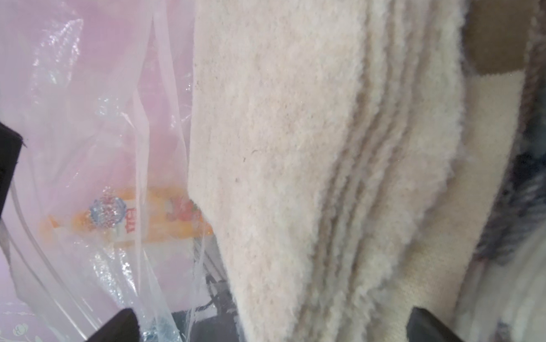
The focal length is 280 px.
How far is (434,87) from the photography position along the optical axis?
10.2cm

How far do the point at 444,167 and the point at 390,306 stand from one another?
2.16 inches

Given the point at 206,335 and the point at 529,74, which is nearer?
the point at 529,74

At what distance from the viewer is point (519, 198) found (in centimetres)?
11.0

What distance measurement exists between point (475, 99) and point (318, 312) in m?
0.10

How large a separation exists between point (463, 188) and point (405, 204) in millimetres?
22

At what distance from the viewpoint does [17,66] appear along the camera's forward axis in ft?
1.61

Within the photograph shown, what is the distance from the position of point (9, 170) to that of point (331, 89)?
0.16 meters

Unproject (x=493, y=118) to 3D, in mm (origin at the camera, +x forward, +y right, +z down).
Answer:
(97, 76, -17)

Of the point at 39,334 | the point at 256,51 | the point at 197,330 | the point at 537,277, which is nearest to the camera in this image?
the point at 537,277

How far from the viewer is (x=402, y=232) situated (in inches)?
4.16

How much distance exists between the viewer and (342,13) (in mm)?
104

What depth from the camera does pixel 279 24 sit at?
0.452 ft

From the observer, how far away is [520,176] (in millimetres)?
109

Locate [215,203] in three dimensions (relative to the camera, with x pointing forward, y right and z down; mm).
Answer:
(234, -48, 25)

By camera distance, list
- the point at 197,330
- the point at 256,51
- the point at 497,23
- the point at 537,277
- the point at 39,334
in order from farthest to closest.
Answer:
the point at 39,334 → the point at 197,330 → the point at 256,51 → the point at 537,277 → the point at 497,23

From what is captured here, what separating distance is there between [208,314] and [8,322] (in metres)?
0.44

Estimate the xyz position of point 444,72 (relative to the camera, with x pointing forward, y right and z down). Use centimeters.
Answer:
(10.0, 6.1, -3.3)

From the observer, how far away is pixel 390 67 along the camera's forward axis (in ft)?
0.33

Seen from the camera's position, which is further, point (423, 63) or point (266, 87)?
point (266, 87)

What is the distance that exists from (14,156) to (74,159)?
49.0cm

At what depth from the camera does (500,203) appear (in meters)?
0.11
